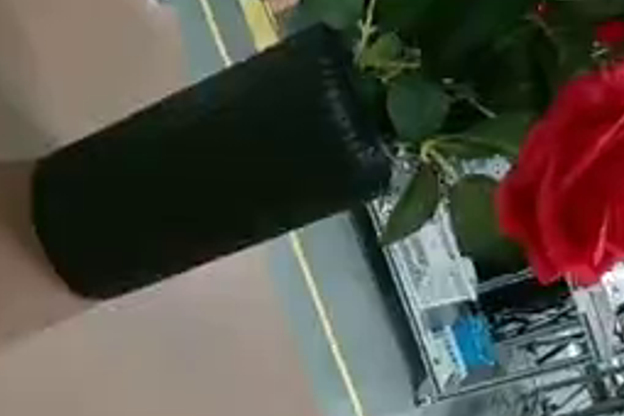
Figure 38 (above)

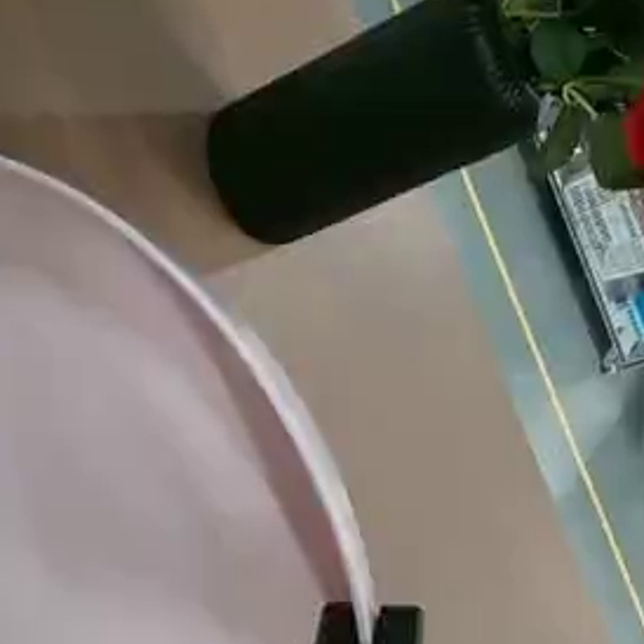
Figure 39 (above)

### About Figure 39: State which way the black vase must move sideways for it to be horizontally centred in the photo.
left

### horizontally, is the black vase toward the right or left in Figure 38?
left

